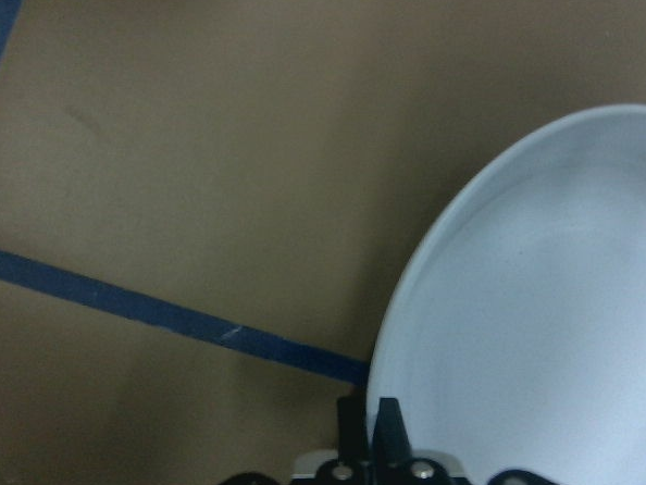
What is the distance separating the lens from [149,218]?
18.7cm

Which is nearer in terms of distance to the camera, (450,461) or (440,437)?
(450,461)

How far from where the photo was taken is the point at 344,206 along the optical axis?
0.201 meters

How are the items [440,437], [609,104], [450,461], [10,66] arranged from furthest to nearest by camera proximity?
[609,104], [440,437], [10,66], [450,461]

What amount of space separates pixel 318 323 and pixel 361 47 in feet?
0.362

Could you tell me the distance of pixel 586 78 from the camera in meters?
0.219

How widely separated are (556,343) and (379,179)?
0.100 metres

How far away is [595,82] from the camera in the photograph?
220 millimetres

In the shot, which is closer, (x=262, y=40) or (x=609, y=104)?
(x=262, y=40)

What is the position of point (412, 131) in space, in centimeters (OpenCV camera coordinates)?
(3.6, -4.5, 20.4)

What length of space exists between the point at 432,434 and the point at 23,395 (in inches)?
6.04

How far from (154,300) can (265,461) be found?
80 millimetres

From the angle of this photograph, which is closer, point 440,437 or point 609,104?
point 440,437

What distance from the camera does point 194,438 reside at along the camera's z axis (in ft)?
0.650

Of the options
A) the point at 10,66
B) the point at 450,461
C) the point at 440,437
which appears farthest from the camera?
the point at 440,437

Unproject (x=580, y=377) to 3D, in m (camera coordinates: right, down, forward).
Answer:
(0.109, 0.058, 0.213)

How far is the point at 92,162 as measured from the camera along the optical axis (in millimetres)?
182

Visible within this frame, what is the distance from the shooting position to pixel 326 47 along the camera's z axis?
19.4cm

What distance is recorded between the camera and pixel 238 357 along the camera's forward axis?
19.8 centimetres

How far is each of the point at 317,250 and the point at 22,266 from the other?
107 millimetres

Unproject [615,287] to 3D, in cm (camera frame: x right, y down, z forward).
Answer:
(12.4, 1.9, 21.2)

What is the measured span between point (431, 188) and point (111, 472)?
0.168 meters

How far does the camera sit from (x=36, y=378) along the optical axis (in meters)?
0.184
